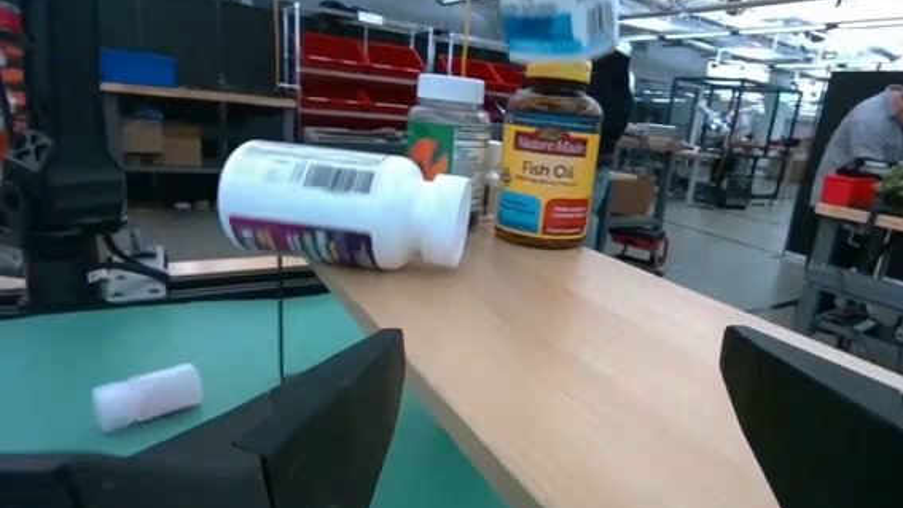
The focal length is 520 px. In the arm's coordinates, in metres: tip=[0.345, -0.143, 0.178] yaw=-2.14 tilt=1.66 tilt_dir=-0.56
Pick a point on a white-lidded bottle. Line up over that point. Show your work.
White-lidded bottle: pixel (446, 129)
Where the gripper would land: below the picture
Offset right in the picture ≈ -0.060 m
Offset up in the picture ≈ 0.280 m
Picture right, in the arm's axes = (cos(yaw), sin(yaw)) = (cos(-2.14), sin(-2.14)) = (-0.539, -0.842)
Picture up, in the arm's axes = (-sin(yaw), cos(yaw)) = (0.842, -0.539)
Move = offset right × picture right + offset up × picture up = -0.060 × (-0.539, -0.842) + 0.280 × (0.842, -0.539) = (0.268, -0.100) m
Goal = tip + move = (0.345, -0.143) + (0.268, -0.100) = (0.613, -0.243) m
Distance to move = √(0.268² + (-0.100)²) = 0.286 m
Already lined up (within 0.02 m)? 0.286 ≥ 0.02, so no
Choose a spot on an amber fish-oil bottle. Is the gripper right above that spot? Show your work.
Amber fish-oil bottle: pixel (548, 152)
Where the gripper would land: below the picture
Offset right in the picture ≈ 0.013 m
Offset up in the picture ≈ 0.271 m
Picture right, in the arm's axes = (cos(yaw), sin(yaw)) = (cos(-2.14), sin(-2.14)) = (-0.539, -0.842)
Picture up, in the arm's axes = (-sin(yaw), cos(yaw)) = (0.842, -0.539)
Move = offset right × picture right + offset up × picture up = 0.013 × (-0.539, -0.842) + 0.271 × (0.842, -0.539) = (0.221, -0.157) m
Goal = tip + move = (0.345, -0.143) + (0.221, -0.157) = (0.566, -0.300) m
Distance to move = √(0.221² + (-0.157)²) = 0.271 m
Lined up (within 0.02 m)? 0.271 ≥ 0.02, so no
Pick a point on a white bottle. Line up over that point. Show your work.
White bottle: pixel (344, 206)
Where the gripper would land: below the picture
Offset right in the picture ≈ -0.101 m
Offset up in the picture ≈ 0.179 m
Picture right, in the arm's axes = (cos(yaw), sin(yaw)) = (cos(-2.14), sin(-2.14)) = (-0.539, -0.842)
Picture up, in the arm's axes = (-sin(yaw), cos(yaw)) = (0.842, -0.539)
Move = offset right × picture right + offset up × picture up = -0.101 × (-0.539, -0.842) + 0.179 × (0.842, -0.539) = (0.205, -0.011) m
Goal = tip + move = (0.345, -0.143) + (0.205, -0.011) = (0.550, -0.154) m
Distance to move = √(0.205² + (-0.011)²) = 0.205 m
Already lined up (within 0.02 m)? 0.205 ≥ 0.02, so no
